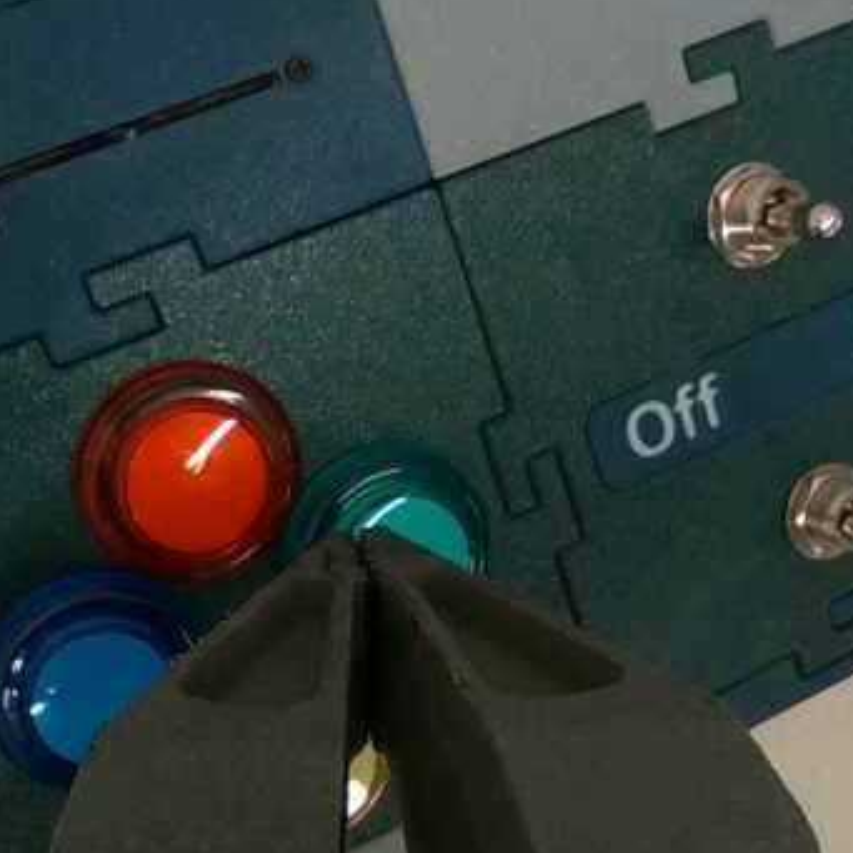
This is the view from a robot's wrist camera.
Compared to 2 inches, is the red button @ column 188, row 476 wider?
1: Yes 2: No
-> 2: No
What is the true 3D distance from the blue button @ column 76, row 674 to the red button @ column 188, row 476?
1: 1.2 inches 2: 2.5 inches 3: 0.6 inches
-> 1: 1.2 inches
